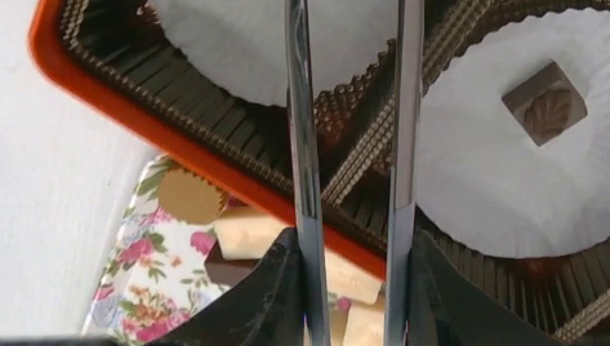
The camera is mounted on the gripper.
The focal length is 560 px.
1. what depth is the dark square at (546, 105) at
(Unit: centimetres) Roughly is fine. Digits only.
18
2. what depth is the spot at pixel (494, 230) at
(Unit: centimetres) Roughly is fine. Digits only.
22
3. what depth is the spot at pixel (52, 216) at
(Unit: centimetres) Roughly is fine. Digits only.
30
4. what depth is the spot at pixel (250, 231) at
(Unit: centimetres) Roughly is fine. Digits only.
25
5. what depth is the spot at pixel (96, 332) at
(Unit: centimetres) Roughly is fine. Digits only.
32
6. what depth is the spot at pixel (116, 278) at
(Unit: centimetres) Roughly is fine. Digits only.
29
